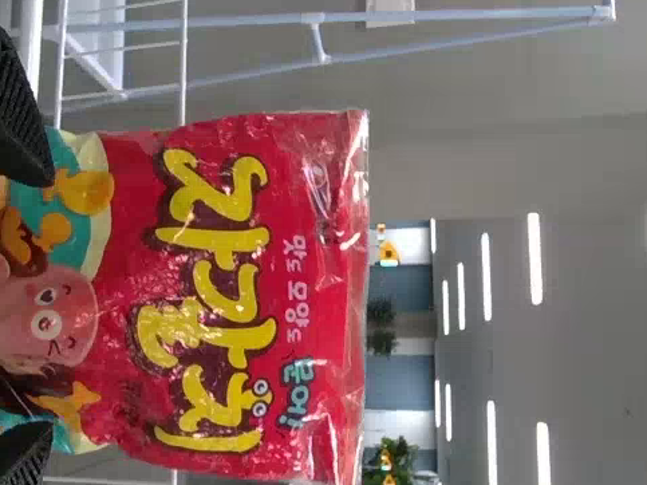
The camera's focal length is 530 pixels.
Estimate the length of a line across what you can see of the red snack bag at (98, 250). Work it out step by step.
Actual span ≈ 13.0 cm
Edges: (98, 134), (98, 444)
Apparent span = 444 − 134 = 310 px
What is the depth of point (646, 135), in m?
1.25
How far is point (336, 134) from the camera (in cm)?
23.7
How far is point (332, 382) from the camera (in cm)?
22.6
